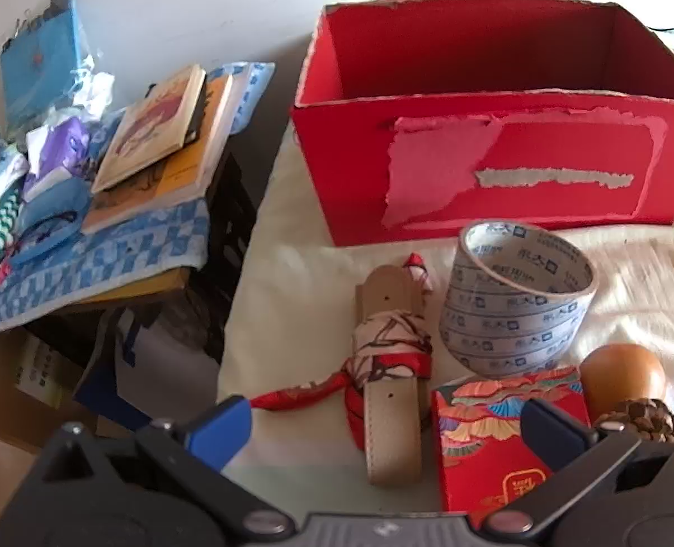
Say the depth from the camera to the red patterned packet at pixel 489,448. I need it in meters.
0.184 meters

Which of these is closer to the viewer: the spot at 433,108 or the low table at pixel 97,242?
The spot at 433,108

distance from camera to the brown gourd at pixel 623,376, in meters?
0.174 meters

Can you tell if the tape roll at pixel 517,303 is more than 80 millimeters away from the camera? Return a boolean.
True

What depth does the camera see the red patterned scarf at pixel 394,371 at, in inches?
9.1 inches

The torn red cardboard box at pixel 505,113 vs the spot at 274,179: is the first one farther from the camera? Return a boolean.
False

